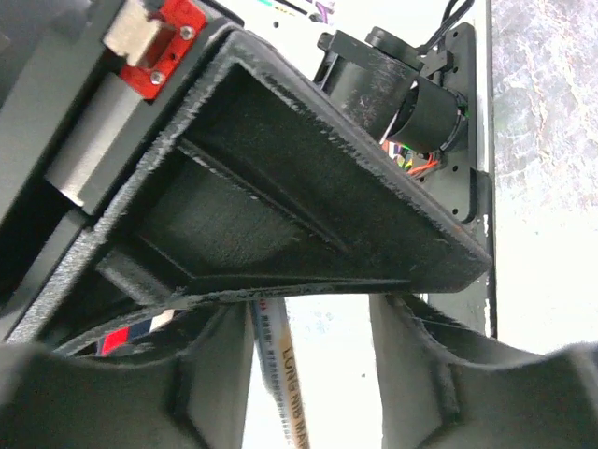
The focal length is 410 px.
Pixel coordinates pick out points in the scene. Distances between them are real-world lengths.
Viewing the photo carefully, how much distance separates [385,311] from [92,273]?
7.3 centimetres

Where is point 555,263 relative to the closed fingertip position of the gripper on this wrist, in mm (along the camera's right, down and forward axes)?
(172, 10, 121)

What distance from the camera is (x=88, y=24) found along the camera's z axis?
0.070 m

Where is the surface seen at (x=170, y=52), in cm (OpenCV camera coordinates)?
(-2.3, -3.0, 7.2)

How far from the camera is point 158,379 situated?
0.055 metres

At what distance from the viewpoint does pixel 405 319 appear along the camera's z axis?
0.090 metres

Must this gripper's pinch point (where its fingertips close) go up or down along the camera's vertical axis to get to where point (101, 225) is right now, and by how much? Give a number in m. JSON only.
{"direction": "up", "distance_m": 0.017}

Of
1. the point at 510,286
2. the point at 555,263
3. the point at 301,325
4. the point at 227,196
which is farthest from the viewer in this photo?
the point at 301,325

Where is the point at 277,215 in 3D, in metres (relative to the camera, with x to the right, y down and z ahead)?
(-0.005, -0.002, 0.094)

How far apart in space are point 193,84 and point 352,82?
0.236 m

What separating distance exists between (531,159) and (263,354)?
0.892 feet

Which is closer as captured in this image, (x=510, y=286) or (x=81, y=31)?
(x=81, y=31)

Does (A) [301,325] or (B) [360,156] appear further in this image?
(A) [301,325]

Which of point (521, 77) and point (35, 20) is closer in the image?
point (35, 20)

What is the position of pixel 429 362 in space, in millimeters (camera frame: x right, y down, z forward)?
(22, 23, 66)

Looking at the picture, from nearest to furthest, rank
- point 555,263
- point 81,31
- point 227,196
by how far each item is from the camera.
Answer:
point 81,31, point 227,196, point 555,263

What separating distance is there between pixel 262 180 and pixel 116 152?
0.029m

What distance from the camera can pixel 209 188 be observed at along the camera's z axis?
90 mm

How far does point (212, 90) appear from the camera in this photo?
0.075 m

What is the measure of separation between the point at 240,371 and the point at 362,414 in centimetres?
34.5

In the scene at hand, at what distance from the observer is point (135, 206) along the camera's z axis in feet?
0.286

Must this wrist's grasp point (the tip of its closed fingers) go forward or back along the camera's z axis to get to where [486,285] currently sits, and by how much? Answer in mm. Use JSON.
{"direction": "forward", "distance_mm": 164}

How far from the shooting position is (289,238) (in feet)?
0.318

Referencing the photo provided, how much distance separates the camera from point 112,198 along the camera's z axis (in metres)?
0.084

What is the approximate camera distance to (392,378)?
0.097 metres

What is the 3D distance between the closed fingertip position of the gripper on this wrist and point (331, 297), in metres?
0.355

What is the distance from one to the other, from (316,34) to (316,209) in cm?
23.9
